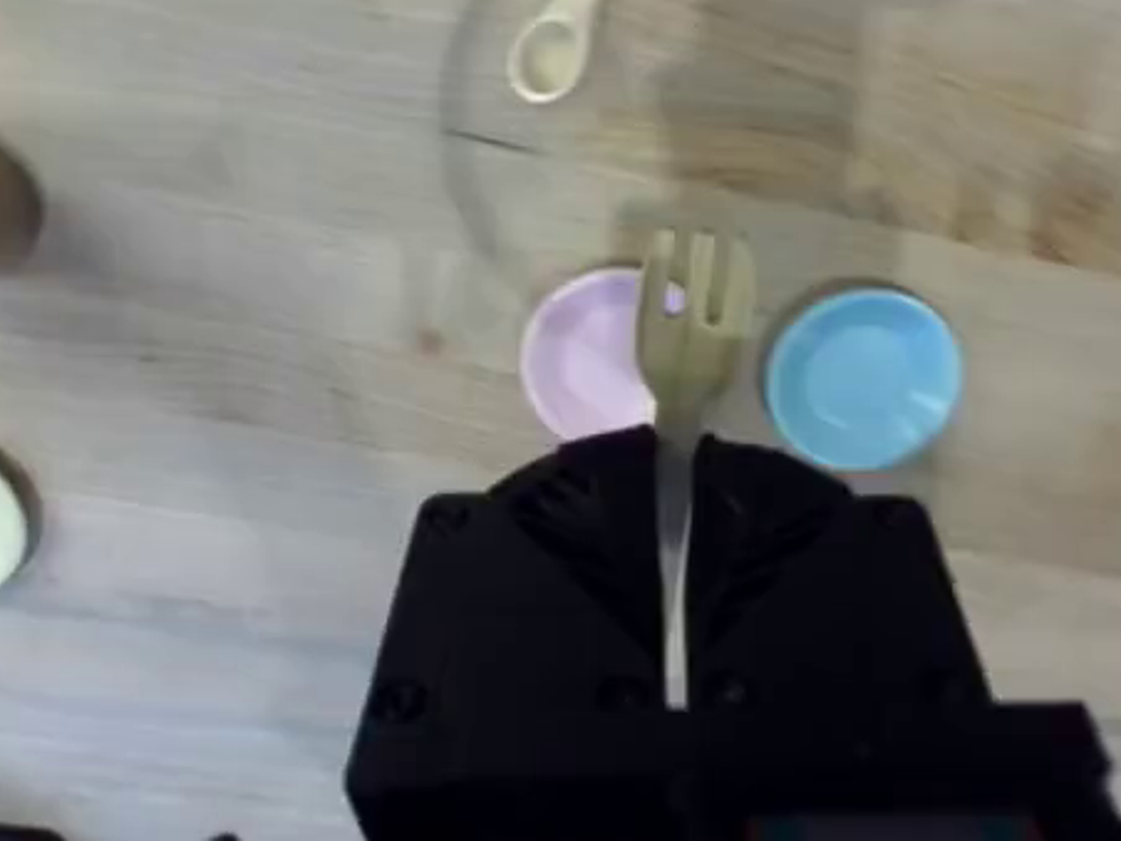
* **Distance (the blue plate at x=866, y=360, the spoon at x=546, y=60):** 0.171 m
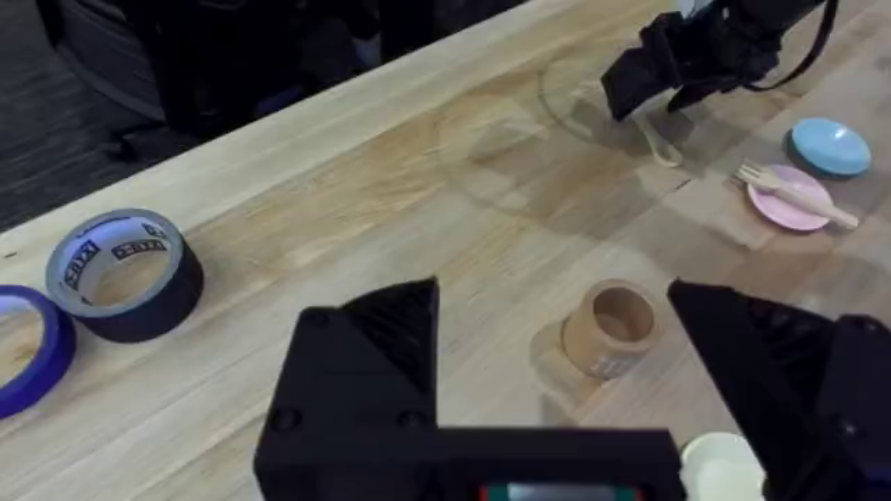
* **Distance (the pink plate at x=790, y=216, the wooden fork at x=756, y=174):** 0.052 m
